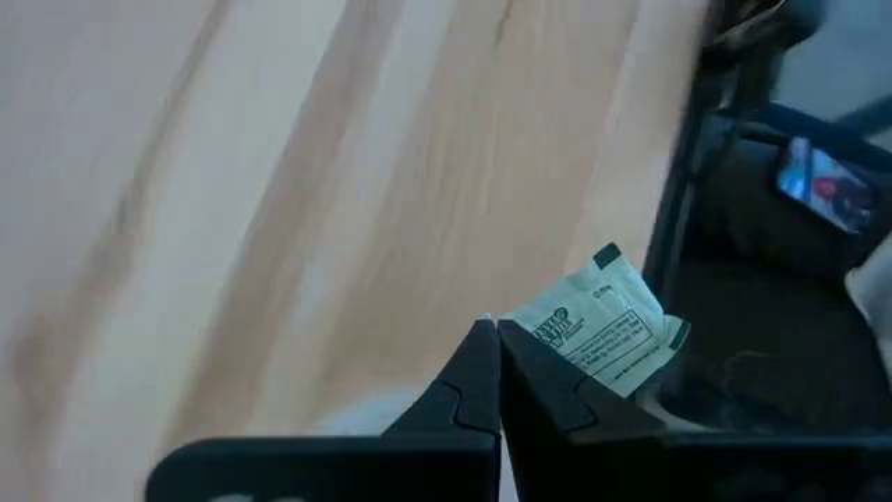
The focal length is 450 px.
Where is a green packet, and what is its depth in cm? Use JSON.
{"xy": [595, 318], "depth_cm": 11.8}
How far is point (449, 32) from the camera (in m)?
0.216
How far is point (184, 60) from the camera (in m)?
0.181
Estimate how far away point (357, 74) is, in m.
0.202
